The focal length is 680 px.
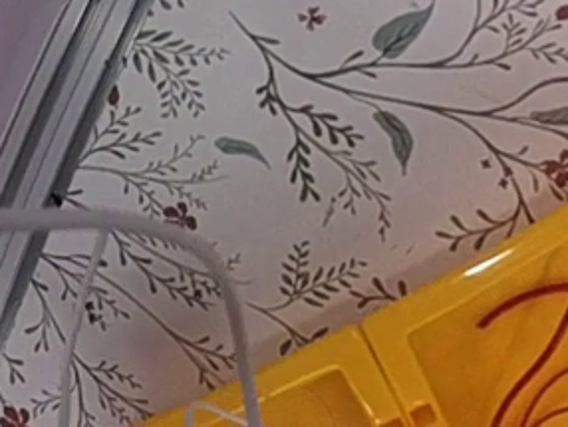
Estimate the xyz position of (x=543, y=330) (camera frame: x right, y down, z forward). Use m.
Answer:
(0.106, 0.050, 0.262)

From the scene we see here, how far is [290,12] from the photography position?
28.1 cm

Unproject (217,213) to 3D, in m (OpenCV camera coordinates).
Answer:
(-0.028, 0.000, 0.280)

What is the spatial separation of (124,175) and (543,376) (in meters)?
0.195

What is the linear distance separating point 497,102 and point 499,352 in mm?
103

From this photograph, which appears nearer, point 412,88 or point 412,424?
point 412,424

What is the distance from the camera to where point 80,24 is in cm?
31.4

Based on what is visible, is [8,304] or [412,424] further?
[8,304]

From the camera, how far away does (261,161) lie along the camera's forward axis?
279 millimetres

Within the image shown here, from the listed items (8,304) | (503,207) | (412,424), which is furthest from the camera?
(8,304)

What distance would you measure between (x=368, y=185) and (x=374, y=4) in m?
0.077

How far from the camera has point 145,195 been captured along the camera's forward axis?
0.283 m

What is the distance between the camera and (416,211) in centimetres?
27.2

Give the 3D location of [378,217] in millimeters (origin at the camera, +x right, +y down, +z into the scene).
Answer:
(38, 2, 274)

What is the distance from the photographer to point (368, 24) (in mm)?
277

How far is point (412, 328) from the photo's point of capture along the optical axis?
0.194m

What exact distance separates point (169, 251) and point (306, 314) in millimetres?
63

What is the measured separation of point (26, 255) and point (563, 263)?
23.3 centimetres

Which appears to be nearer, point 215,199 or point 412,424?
point 412,424

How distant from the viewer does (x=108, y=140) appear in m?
0.286

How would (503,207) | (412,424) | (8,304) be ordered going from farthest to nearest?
(8,304) > (503,207) > (412,424)

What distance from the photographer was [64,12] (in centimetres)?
32.0

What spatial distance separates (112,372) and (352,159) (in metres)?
0.137
